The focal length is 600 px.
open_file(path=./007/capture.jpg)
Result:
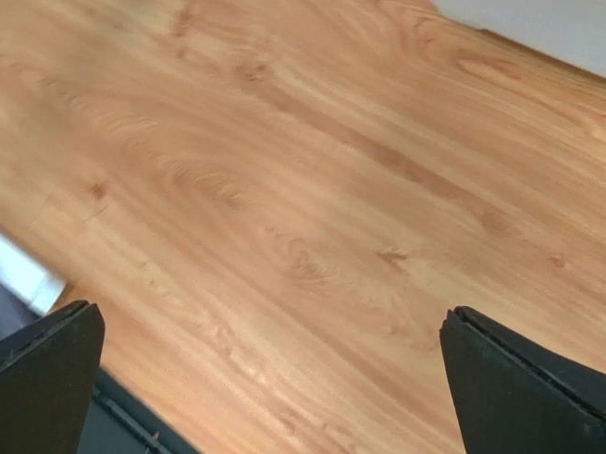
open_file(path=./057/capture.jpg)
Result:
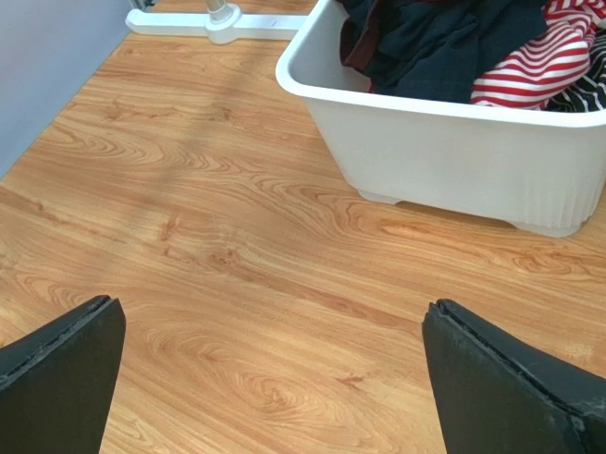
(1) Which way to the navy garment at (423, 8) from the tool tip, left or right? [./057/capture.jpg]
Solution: Right.
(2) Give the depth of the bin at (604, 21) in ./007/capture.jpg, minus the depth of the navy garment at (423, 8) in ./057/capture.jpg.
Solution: -13.1 cm.
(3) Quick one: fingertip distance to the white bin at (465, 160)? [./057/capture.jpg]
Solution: About 35.2 cm.
